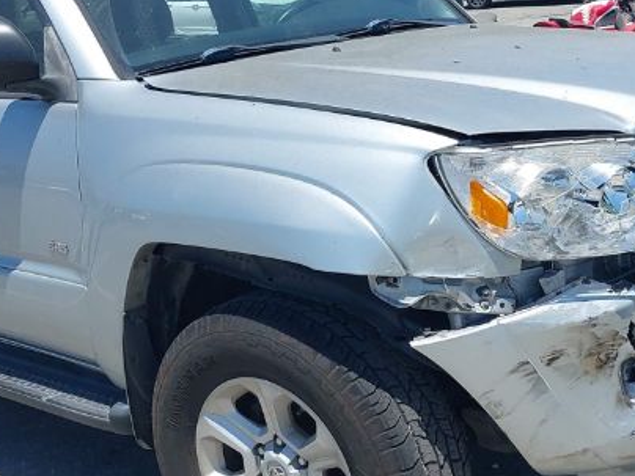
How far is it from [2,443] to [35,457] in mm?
251

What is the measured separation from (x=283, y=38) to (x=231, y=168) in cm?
104

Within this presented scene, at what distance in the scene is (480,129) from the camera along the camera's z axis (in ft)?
8.91

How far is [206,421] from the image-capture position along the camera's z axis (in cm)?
315

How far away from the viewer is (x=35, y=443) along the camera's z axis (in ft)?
15.2

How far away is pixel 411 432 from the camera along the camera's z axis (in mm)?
2747

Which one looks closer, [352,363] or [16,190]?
[352,363]

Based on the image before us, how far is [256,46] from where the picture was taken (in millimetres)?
3758

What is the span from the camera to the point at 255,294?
10.1 ft

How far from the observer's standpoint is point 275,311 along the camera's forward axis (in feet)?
9.65

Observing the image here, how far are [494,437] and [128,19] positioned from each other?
170 cm

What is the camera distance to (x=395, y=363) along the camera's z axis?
2.81 m

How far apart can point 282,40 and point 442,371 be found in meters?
1.46

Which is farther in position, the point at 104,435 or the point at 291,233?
the point at 104,435

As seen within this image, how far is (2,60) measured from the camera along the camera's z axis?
3.32 m

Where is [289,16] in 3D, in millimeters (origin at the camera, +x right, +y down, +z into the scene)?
(-94, -750, 4023)

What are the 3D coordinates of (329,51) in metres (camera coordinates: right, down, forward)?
(0.04, -0.58, 3.69)

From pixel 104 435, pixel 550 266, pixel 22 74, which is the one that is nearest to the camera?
pixel 550 266

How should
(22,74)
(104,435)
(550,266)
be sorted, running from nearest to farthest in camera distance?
(550,266) < (22,74) < (104,435)

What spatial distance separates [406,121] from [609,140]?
1.55 feet

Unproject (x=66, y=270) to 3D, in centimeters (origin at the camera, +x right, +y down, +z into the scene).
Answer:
(-74, 10, 347)

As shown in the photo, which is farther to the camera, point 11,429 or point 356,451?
point 11,429

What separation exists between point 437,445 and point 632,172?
0.78 meters
